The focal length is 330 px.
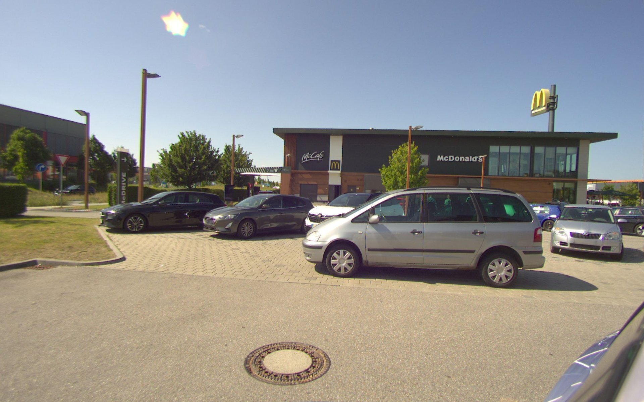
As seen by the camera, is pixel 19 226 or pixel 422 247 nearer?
pixel 422 247

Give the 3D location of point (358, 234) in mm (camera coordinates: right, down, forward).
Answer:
(771, 675, 6263)

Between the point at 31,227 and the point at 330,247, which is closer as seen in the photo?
the point at 330,247

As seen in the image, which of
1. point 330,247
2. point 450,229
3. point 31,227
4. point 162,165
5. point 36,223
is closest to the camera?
point 450,229

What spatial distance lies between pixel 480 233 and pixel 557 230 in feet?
19.2

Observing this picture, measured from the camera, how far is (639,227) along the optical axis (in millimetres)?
17092

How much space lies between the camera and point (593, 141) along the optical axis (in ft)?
131

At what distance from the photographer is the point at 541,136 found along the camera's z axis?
40.1m

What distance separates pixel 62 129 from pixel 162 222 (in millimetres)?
62288

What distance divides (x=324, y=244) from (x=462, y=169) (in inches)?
1583

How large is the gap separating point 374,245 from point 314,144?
38.9 metres

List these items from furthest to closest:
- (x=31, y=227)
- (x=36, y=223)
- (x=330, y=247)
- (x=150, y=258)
(x=36, y=223)
(x=31, y=227)
(x=150, y=258)
(x=330, y=247)

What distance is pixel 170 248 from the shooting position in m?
8.55

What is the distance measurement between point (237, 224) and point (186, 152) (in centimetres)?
2098

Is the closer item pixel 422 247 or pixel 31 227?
pixel 422 247

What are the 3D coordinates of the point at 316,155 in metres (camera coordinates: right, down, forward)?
(-0.15, -5.35, 44.11)

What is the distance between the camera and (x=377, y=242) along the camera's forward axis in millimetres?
6196

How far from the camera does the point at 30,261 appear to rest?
640cm

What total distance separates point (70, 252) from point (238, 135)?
816 inches

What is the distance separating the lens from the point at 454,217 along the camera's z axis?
6.06 metres

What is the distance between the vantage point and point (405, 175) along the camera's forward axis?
22.5m

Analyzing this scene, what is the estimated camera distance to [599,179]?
4048 cm

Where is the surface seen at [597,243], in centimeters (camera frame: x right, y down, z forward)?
(763, 122, 907)
